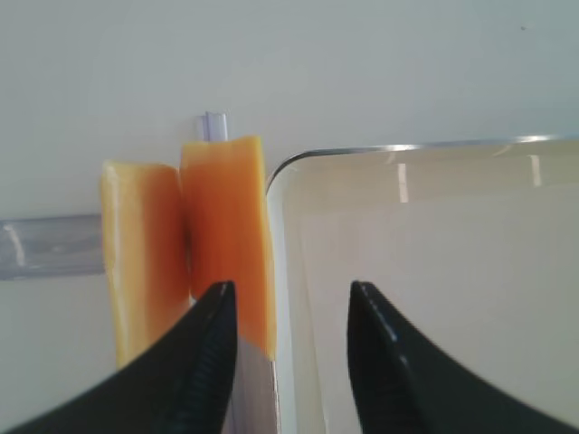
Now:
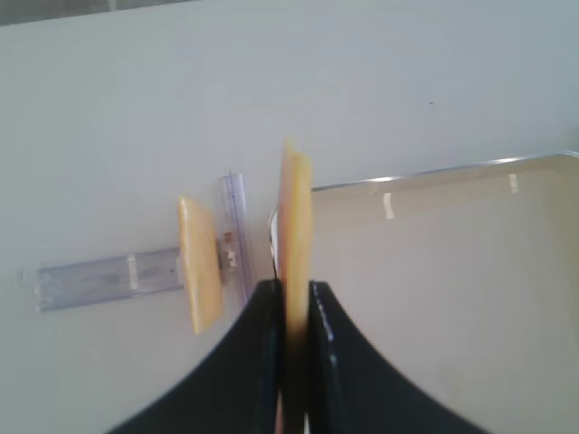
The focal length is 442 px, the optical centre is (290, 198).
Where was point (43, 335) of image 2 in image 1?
out of view
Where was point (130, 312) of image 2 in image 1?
[60, 290]
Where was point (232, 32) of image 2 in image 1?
out of view
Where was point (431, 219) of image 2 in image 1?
[493, 202]
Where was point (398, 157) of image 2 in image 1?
[460, 107]
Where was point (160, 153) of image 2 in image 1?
[103, 67]
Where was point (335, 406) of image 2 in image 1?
on the gripper
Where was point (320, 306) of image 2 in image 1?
on the gripper
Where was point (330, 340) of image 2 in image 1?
on the gripper
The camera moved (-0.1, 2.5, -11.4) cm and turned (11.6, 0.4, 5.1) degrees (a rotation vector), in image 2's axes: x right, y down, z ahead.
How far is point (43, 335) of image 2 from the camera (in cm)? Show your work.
Same point in image 1: out of view, so can't triangulate
Depth by eye ≈ 35.3 cm
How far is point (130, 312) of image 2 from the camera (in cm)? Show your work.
Same point in image 1: (60, 290)
Lens distortion: small
With the camera's turn undone = (60, 290) rotated by (-11.6, -0.4, -5.1) degrees = (53, 412)
Disparity in y = 412 - 312 = 100 px
Pixels from centre = 412 - 198 = 214 px
Depth = (focal length × move down - pixels from centre × move ahead) / disparity = (442 × 2.5 - 214 × (-11.4)) / 100 = (1105 - (-2439.6)) / 100 = 3544.6 / 100 = 35.4 cm
